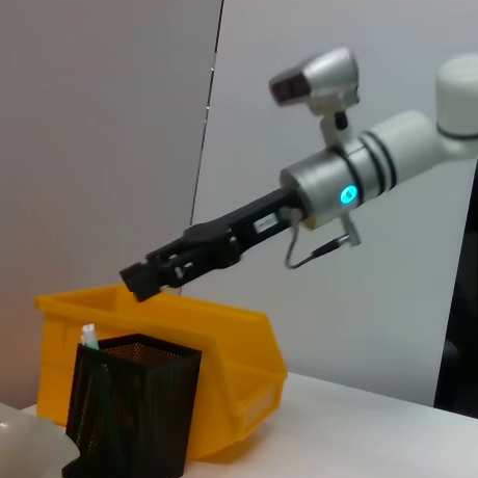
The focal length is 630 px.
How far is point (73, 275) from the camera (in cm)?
72.2
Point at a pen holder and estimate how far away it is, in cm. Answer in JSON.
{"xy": [135, 408], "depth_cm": 47.9}
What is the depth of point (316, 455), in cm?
63.1
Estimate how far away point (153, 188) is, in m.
0.843
